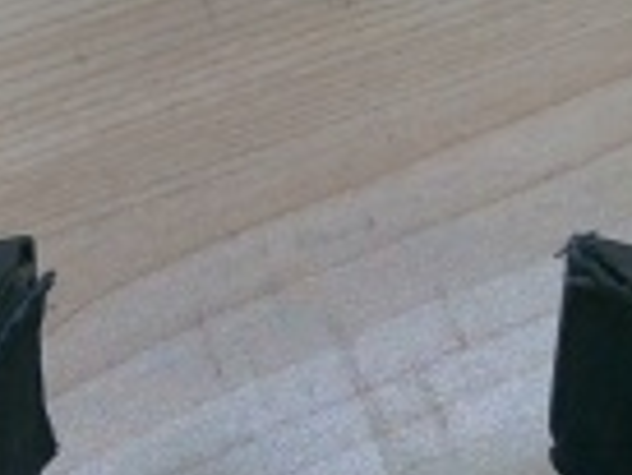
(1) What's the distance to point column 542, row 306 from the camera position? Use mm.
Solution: 153
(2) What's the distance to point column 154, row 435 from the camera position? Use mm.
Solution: 147
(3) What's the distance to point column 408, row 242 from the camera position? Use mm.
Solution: 158
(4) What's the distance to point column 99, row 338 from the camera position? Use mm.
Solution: 153
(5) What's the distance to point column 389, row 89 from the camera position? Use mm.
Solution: 168
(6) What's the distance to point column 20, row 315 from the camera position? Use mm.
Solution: 89
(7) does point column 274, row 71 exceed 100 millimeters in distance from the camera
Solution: Yes.
